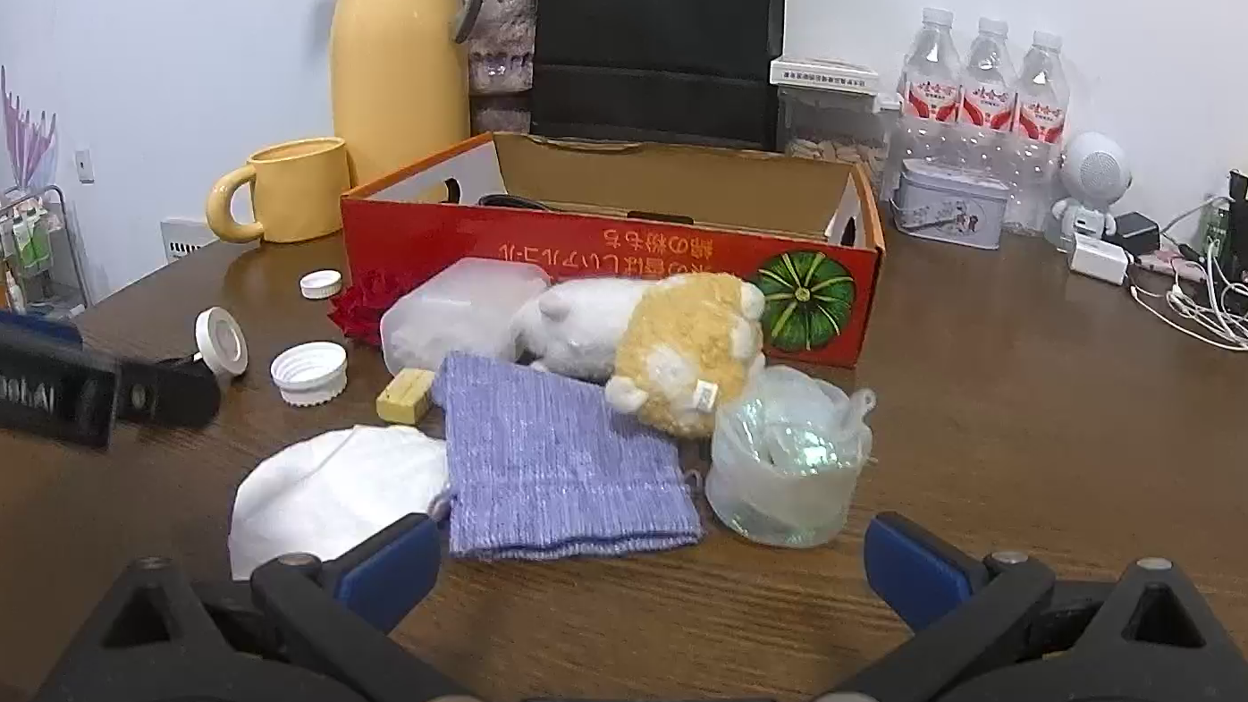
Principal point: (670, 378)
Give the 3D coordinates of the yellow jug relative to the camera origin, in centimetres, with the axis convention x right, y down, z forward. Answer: (-22.8, -27.4, 53.0)
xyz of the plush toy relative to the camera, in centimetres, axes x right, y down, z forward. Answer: (0.1, -0.6, 25.8)
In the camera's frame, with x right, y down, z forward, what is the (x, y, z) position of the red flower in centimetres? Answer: (-16.4, -2.7, 34.9)
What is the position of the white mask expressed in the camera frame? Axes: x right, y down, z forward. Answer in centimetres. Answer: (-12.3, 4.9, 23.4)
